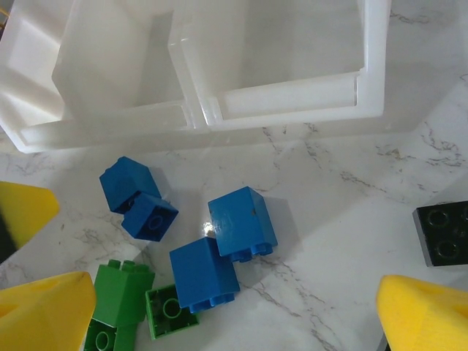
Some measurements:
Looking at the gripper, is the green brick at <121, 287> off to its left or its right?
left

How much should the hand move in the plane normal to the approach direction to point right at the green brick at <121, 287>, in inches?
left: 3.3 in / down: 3.5 in

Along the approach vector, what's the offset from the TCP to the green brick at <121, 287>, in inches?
3.4 in

